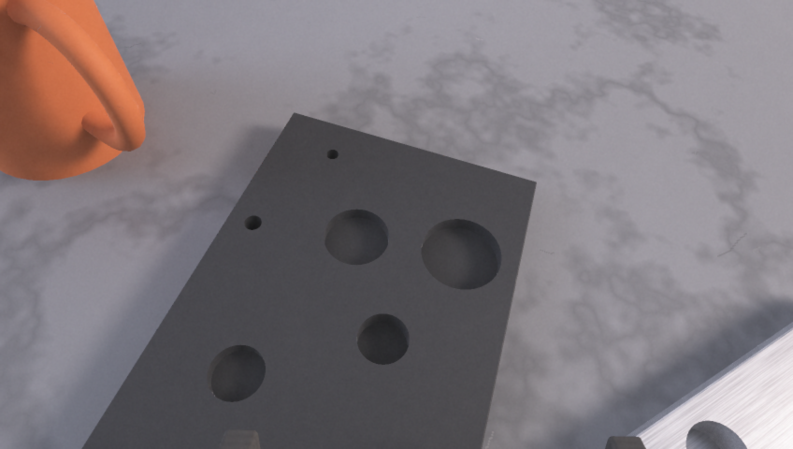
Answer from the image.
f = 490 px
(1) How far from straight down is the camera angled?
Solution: Approx. 33 degrees
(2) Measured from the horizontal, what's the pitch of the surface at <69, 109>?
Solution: Approx. 90 degrees
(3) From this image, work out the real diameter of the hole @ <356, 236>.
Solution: Approx. 25 mm
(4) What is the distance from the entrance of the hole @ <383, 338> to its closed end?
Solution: Approx. 8 mm
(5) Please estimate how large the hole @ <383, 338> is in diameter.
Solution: Approx. 18 mm
